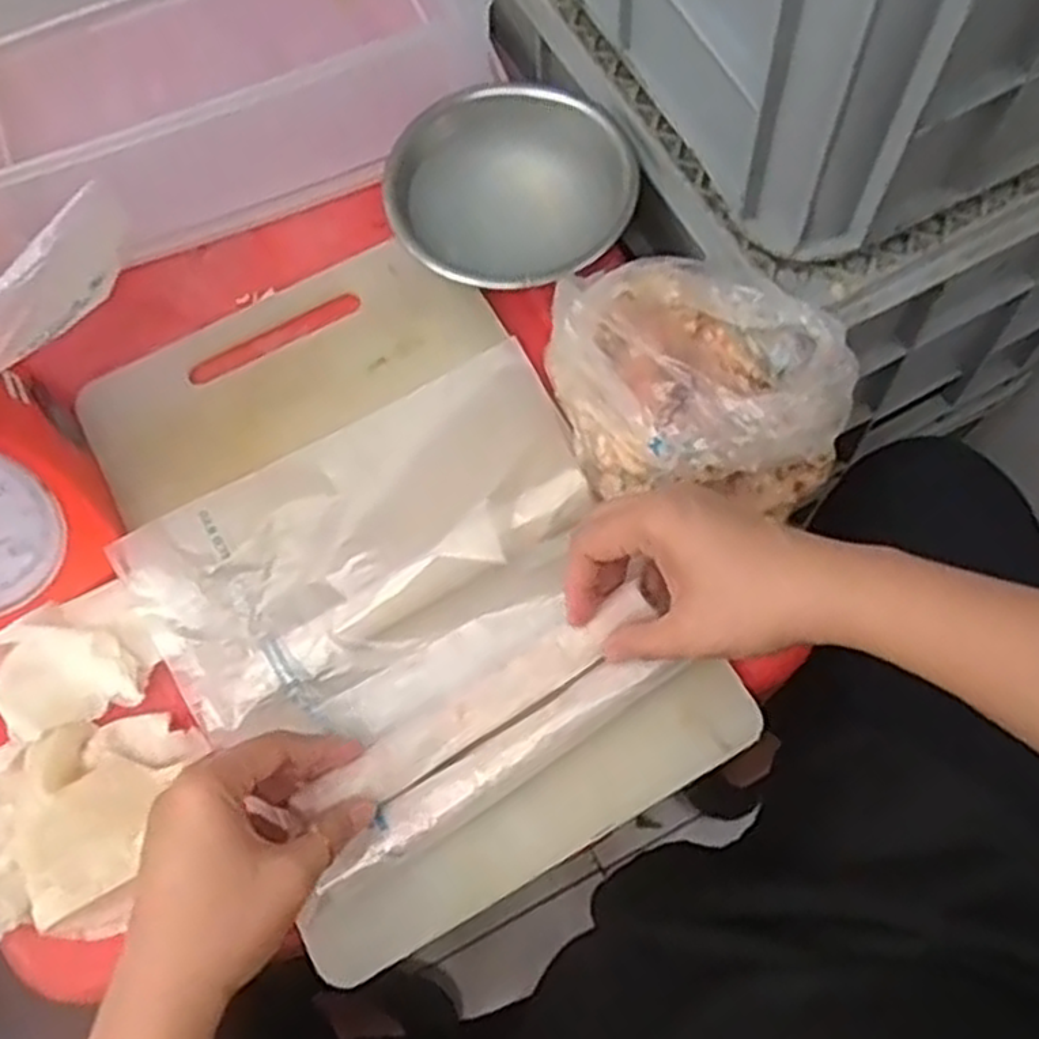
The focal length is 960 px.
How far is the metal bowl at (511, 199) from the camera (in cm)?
60.3
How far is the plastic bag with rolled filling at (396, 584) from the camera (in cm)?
51.7
